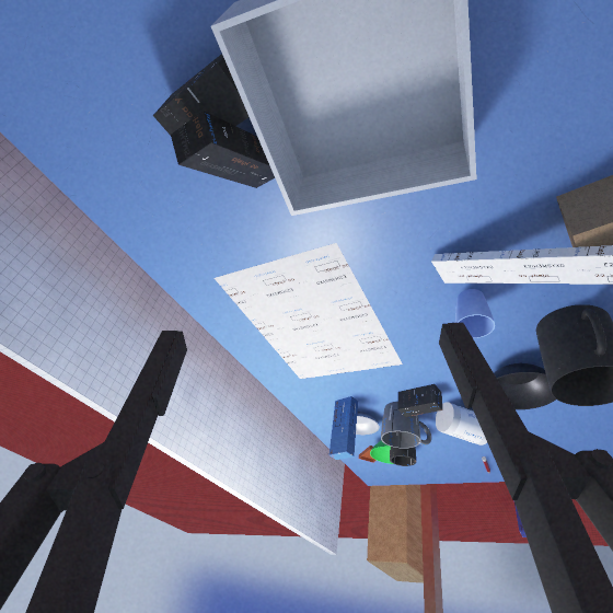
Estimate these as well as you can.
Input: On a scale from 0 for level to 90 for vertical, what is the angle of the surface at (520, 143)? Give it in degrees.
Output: 0
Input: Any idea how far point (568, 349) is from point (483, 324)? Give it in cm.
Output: 11
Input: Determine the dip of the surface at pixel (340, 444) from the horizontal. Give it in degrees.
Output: 90
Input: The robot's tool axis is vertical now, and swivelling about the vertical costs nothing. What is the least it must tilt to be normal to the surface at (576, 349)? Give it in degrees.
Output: 90
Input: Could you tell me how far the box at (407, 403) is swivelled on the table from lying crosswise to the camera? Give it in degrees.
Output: 37
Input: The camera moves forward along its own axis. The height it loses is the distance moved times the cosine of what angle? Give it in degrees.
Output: 49
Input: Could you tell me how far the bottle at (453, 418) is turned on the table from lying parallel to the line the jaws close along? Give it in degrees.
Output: 23
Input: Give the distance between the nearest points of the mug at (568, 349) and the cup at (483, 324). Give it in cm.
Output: 9
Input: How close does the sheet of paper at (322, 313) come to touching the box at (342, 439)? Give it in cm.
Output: 8
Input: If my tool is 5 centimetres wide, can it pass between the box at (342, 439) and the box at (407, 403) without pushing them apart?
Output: yes
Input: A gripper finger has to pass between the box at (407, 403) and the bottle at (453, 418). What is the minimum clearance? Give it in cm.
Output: 3
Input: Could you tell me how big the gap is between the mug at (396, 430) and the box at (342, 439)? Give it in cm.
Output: 5
